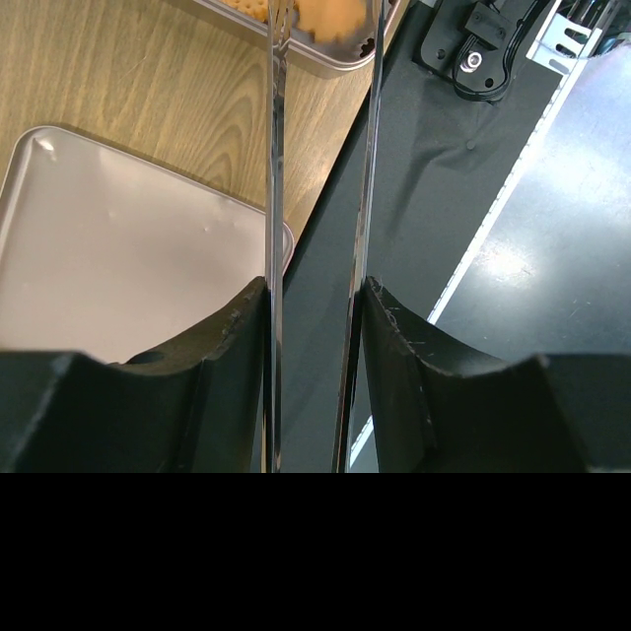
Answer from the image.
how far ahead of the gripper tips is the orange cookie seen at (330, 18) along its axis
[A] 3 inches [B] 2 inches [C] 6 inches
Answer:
[C] 6 inches
